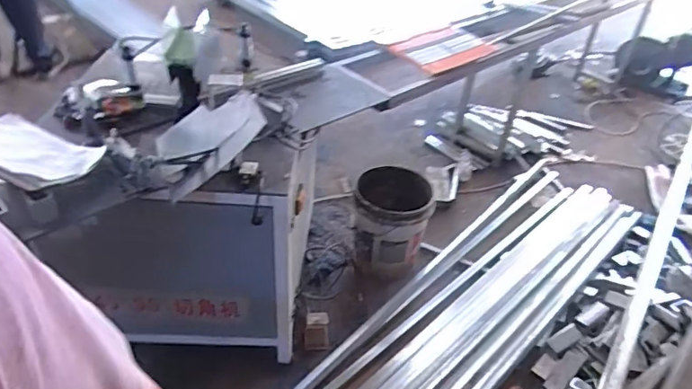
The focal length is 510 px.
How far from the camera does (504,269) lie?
1.907 metres

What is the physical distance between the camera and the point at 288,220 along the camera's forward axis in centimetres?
128.2

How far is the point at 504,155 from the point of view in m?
2.427

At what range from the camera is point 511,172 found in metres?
2.389

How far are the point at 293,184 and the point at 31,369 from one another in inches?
41.65

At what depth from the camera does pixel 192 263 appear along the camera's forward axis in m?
1.361

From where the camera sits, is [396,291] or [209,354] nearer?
[209,354]

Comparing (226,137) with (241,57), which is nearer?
(226,137)

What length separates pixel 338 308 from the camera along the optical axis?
1858 mm

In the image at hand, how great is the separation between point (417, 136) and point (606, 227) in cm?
104.1

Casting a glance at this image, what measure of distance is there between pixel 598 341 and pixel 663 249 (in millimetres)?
606

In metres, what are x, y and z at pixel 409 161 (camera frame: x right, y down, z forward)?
(0.319, -0.165, 2.551)

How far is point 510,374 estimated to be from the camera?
1593 mm

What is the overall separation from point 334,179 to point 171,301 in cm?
109.1

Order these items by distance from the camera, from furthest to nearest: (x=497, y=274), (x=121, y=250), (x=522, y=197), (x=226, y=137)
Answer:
(x=522, y=197)
(x=497, y=274)
(x=121, y=250)
(x=226, y=137)

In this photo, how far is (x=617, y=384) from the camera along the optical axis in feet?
4.477

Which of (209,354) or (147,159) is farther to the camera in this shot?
(209,354)

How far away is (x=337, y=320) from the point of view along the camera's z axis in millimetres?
1864

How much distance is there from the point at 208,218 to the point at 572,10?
6.578 ft

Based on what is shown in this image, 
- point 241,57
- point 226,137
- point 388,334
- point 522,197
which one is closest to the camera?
point 226,137

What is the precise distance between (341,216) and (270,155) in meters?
0.909

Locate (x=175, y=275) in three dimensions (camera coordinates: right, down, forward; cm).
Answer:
(-44.3, 21.3, 138.0)

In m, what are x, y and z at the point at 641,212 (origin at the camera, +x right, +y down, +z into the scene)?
(1.340, 0.080, 2.218)
